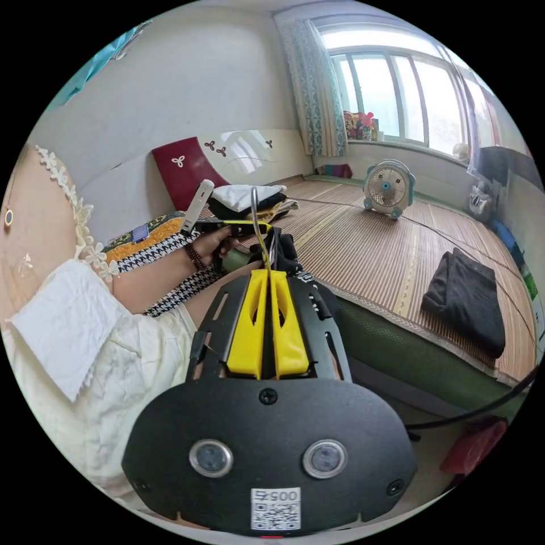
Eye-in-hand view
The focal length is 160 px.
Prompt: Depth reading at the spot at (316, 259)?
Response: ~23.6 inches

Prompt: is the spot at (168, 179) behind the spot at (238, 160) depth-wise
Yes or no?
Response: No

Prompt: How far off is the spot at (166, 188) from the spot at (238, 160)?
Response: ~27.2 inches

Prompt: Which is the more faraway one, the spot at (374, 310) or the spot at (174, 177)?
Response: The spot at (174, 177)

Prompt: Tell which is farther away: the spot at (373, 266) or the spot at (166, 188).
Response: The spot at (166, 188)

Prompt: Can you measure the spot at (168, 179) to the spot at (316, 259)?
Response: ~45.9 inches

